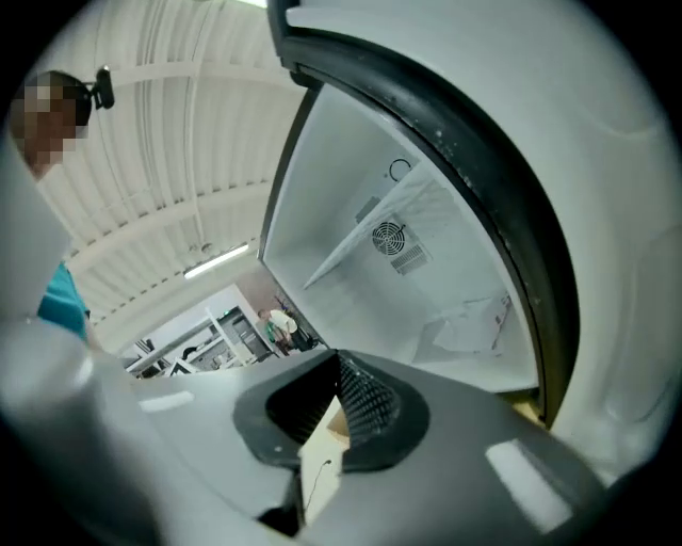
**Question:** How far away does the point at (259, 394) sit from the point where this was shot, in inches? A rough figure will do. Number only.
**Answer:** 2

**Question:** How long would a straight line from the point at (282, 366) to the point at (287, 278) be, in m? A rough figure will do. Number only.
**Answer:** 0.38

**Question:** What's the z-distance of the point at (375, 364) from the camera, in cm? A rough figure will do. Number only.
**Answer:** 8

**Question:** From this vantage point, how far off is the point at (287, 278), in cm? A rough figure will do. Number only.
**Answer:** 44

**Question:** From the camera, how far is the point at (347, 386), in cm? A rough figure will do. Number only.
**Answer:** 8

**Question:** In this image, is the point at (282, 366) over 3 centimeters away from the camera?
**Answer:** Yes

